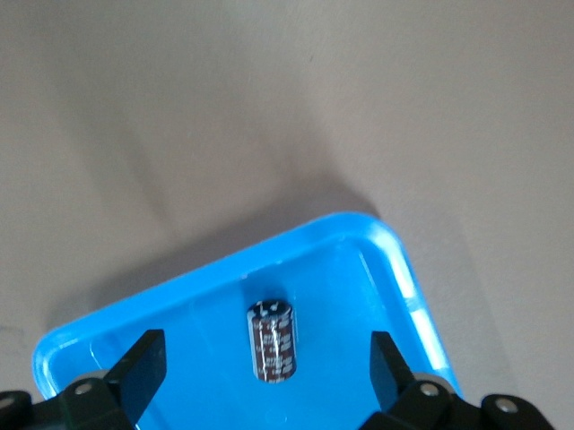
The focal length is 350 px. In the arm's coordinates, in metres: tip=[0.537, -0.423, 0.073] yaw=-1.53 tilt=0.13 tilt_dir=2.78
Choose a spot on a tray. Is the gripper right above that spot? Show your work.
Tray: pixel (359, 270)
Where the gripper would land: (280, 285)
Error right in the image ≈ 0.054 m
Error up in the image ≈ 0.012 m
Image right, in the arm's axes = (cos(yaw), sin(yaw)) = (cos(-1.53), sin(-1.53)) = (0.041, -0.999)
Image up, in the arm's axes = (-sin(yaw), cos(yaw)) = (0.999, 0.041)
Move = error right · image right + error up · image up = 0.054 · (0.041, -0.999) + 0.012 · (0.999, 0.041) = (0.014, -0.053) m
New position = tip + move = (0.537, -0.423) + (0.014, -0.053) = (0.551, -0.476) m
Distance to move = √(0.014² + (-0.053)²) = 0.055 m
Lined up (within 0.02 m)? 0.055 ≥ 0.02, so no
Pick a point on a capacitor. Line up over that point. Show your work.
Capacitor: pixel (273, 341)
Where the gripper would land: (280, 285)
Error right in the image ≈ -0.003 m
Error up in the image ≈ -0.026 m
Image right, in the arm's axes = (cos(yaw), sin(yaw)) = (cos(-1.53), sin(-1.53)) = (0.041, -0.999)
Image up, in the arm's axes = (-sin(yaw), cos(yaw)) = (0.999, 0.041)
Move = error right · image right + error up · image up = -0.003 · (0.041, -0.999) + (-0.026) · (0.999, 0.041) = (-0.026, 0.002) m
New position = tip + move = (0.537, -0.423) + (-0.026, 0.002) = (0.511, -0.421) m
Distance to move = √((-0.026)² + 0.002²) = 0.026 m
Lined up to begin with (within 0.02 m)? 0.026 ≥ 0.02, so no
